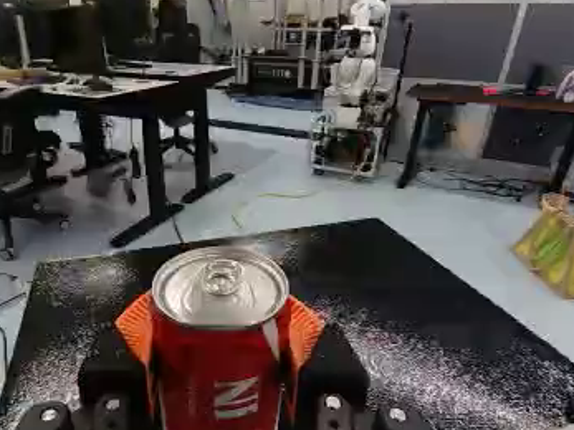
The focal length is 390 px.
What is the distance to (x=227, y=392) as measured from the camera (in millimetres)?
153

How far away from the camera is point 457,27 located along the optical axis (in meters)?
3.164

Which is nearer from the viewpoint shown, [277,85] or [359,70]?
[359,70]

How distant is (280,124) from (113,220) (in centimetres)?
261.1

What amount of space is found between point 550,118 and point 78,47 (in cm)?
300.9

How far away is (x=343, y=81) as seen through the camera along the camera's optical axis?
2.930m

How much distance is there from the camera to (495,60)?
3.161 metres

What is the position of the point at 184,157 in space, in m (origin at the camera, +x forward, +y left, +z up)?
(3.357, 0.890, 0.492)

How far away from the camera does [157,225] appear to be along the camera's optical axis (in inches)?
87.40

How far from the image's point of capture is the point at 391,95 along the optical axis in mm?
3238

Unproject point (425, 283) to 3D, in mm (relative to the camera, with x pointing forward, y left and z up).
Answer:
(465, -150, -77)

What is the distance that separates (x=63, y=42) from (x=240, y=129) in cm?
252.4

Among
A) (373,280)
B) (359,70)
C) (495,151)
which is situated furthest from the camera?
(495,151)

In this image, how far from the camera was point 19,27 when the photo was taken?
2138mm

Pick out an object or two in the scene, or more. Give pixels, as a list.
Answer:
- desk (157, 85)

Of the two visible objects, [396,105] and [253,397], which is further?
[396,105]

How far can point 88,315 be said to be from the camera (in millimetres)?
357

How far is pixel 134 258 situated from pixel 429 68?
130.52 inches
